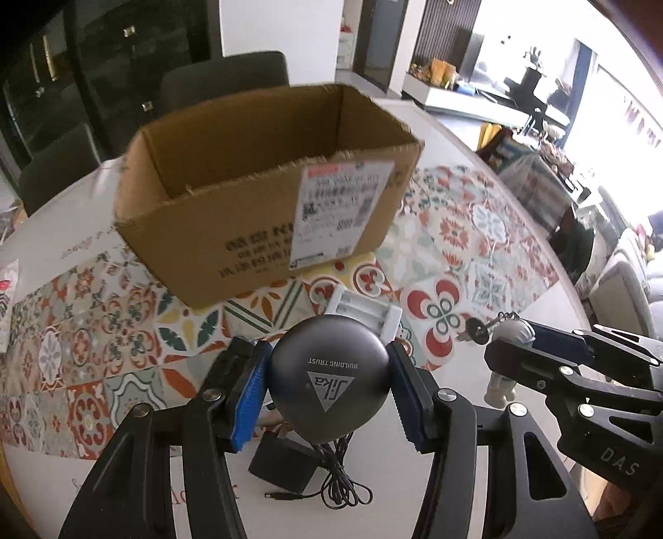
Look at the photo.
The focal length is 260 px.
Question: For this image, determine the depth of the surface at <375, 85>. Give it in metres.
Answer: 2.397

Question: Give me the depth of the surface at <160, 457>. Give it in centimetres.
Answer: 5.4

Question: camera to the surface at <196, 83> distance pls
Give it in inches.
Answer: 18.1

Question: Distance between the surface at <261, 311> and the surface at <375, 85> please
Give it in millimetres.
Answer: 3303

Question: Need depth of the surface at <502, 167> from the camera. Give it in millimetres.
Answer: 458

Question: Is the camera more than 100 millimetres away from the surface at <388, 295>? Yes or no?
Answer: yes

